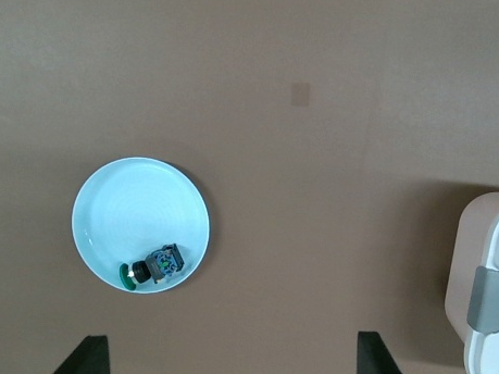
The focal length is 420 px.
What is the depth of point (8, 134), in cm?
56.9
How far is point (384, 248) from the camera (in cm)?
56.4
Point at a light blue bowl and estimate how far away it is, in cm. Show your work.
Position in the image: (116, 207)
Opposite edges: (91, 176), (189, 274)
Apparent size = √((189 − 91)² + (274 − 176)²) = 139 px
True size ≈ 18.5 cm
Depth = focal length × true size ÷ apparent size = 420 × 18.5 ÷ 139 = 55.9 cm
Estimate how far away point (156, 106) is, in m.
0.553
